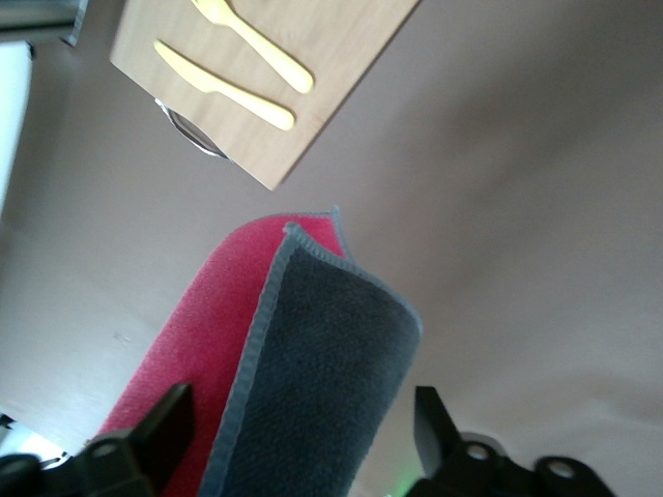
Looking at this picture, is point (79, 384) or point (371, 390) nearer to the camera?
point (371, 390)

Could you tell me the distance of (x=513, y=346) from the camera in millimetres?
549

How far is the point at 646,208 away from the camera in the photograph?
412 mm

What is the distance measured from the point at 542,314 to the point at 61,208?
2.378 ft

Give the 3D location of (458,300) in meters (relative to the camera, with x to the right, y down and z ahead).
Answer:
(0.165, 0.067, 0.532)

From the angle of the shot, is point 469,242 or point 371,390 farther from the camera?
point 469,242

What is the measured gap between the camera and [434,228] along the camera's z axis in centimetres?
48.5

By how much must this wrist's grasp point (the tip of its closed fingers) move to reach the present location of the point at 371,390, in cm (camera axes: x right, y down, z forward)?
(2.5, -0.6, -1.0)

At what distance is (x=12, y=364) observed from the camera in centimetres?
96.3

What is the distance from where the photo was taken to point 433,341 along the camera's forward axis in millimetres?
578

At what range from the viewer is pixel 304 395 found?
0.143m

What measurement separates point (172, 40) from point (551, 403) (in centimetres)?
69.1

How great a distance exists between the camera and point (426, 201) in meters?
0.470

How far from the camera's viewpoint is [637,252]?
0.437 m

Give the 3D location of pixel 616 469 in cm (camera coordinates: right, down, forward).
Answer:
(44.6, 34.6, 62.7)

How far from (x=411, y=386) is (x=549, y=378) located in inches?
7.86

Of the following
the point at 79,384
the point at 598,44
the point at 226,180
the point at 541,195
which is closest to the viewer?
the point at 598,44

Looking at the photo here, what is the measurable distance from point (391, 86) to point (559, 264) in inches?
11.18

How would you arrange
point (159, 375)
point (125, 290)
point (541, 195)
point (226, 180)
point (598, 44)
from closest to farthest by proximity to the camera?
point (159, 375) → point (598, 44) → point (541, 195) → point (226, 180) → point (125, 290)

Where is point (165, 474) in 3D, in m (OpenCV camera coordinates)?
(-0.053, 0.071, 0.125)

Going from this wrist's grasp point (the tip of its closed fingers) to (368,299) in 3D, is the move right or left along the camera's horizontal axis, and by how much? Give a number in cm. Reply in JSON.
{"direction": "right", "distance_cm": 2.5}

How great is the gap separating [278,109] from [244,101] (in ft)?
0.129

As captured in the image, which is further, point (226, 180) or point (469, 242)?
point (226, 180)

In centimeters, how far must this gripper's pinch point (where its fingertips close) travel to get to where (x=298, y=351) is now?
2.6

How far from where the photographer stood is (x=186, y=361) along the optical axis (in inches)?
5.97

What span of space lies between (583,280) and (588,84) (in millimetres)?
224

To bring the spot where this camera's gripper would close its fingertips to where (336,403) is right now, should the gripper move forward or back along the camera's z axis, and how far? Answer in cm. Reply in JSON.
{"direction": "back", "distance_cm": 1.8}
